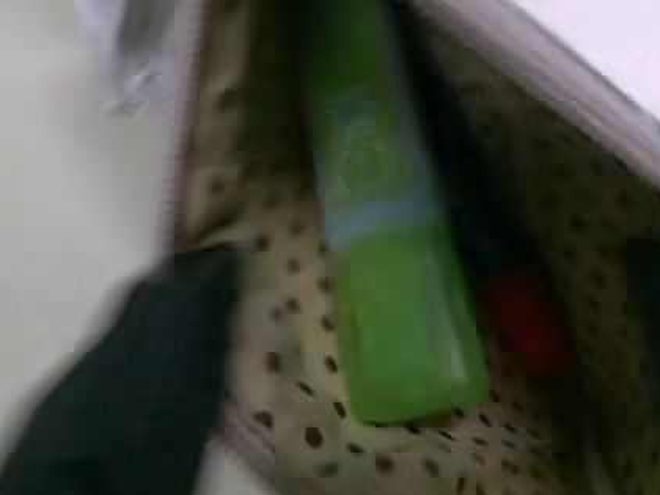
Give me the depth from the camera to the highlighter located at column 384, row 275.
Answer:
0.11 meters
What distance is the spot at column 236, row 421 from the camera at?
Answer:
0.10 meters
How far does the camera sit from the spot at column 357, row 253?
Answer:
0.11 meters
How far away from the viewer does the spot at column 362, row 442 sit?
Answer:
0.11 meters
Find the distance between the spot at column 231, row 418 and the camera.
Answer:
0.10 meters
